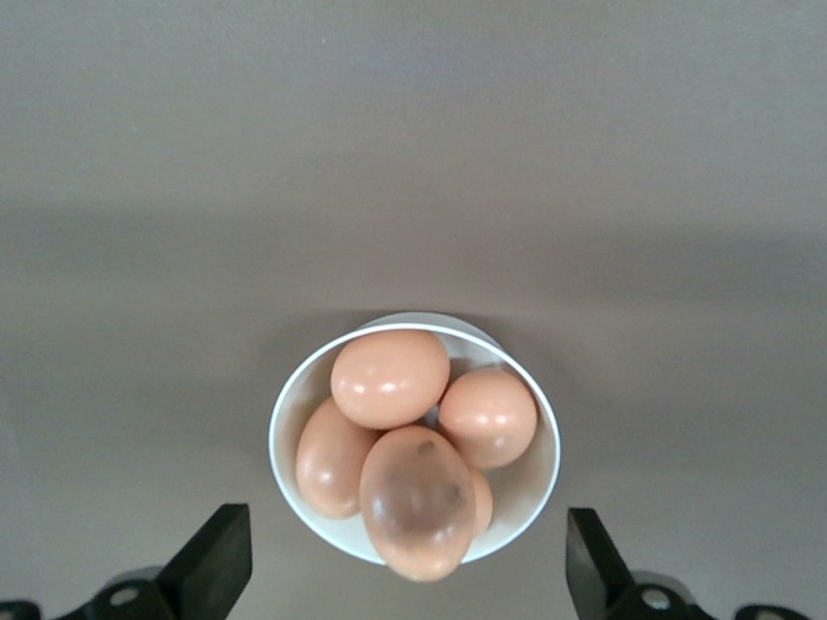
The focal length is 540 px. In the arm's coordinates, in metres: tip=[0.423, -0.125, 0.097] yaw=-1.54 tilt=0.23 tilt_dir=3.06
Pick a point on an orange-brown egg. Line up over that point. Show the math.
Orange-brown egg: at (387, 375)
Spot straight below the gripper: (420, 455)
Offset right in the picture ≈ -0.013 m
Offset up in the picture ≈ 0.023 m
Picture right, in the arm's axes = (cos(yaw), sin(yaw)) = (cos(-1.54), sin(-1.54)) = (0.031, -1.000)
Picture up, in the arm's axes = (-sin(yaw), cos(yaw)) = (1.000, 0.031)
Move = offset right * picture right + offset up * picture up = -0.013 * (0.031, -1.000) + 0.023 * (1.000, 0.031) = (0.023, 0.014) m
New position = tip + move = (0.423, -0.125) + (0.023, 0.014) = (0.446, -0.111) m
Length of the move = sqrt(0.023^2 + 0.014^2) = 0.027 m
Lined up already (within 0.02 m)? 0.027 >= 0.02, so no
